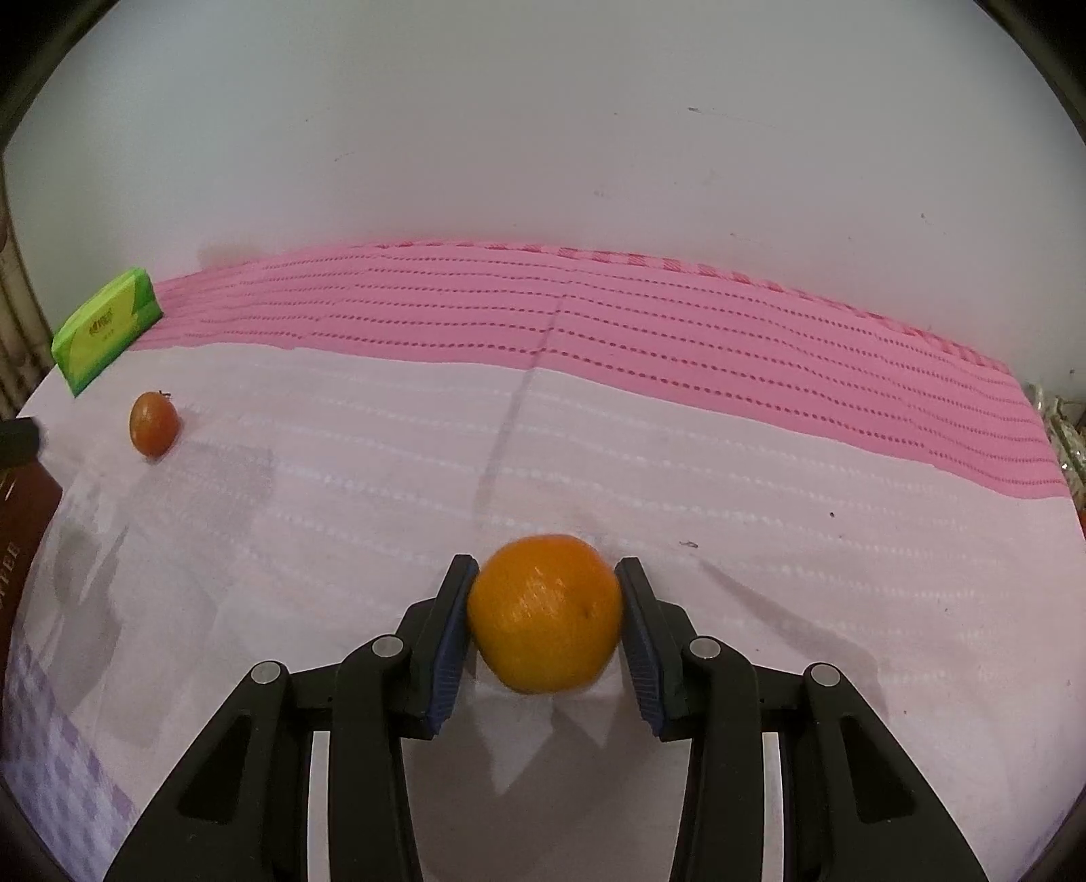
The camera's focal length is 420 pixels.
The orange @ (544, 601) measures 37 millimetres across.
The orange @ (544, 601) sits 92 millimetres from the camera.
